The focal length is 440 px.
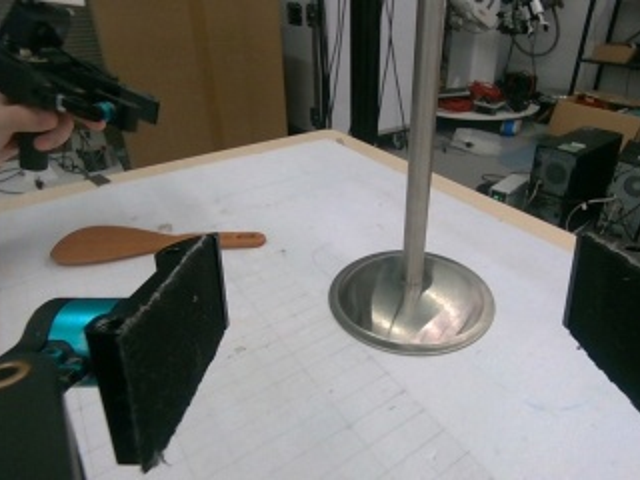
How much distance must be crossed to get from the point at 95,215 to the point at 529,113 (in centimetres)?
332.1

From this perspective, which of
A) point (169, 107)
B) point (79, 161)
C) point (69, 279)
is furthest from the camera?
point (79, 161)

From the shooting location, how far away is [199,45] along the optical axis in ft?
6.771

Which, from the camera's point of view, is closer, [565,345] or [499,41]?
[565,345]

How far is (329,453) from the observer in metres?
0.265

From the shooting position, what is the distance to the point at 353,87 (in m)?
1.630

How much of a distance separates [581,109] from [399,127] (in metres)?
1.172

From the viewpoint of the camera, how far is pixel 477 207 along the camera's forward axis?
1.778 feet

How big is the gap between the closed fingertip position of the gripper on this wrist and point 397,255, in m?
0.332

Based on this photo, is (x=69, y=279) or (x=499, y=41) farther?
(x=499, y=41)

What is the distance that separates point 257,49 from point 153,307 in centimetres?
234.2

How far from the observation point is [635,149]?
161.2 centimetres

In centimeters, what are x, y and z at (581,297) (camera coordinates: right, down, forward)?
(5.7, 1.2, 9.0)

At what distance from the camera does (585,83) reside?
3299mm

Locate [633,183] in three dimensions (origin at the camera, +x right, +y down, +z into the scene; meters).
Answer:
(1.178, -0.215, 1.548)

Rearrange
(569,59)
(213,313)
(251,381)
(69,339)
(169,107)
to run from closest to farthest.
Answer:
(69,339), (213,313), (251,381), (169,107), (569,59)

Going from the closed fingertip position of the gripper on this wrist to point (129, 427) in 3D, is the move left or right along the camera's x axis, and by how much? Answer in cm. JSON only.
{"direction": "left", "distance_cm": 4.5}

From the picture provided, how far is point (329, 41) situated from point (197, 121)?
78.6 centimetres

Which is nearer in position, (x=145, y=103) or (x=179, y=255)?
(x=179, y=255)

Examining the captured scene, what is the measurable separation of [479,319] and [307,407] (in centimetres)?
16.0

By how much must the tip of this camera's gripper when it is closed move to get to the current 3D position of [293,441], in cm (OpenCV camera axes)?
(-3.3, 11.9, 16.1)

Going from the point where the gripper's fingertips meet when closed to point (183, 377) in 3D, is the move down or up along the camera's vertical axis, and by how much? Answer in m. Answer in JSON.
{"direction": "down", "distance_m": 0.019}

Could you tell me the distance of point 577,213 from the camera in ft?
5.553

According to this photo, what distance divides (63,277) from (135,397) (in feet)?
1.469

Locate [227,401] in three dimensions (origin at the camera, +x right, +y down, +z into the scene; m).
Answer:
(-0.063, 0.111, 0.304)

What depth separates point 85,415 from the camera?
298 millimetres

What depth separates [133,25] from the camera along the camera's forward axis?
75.49 inches
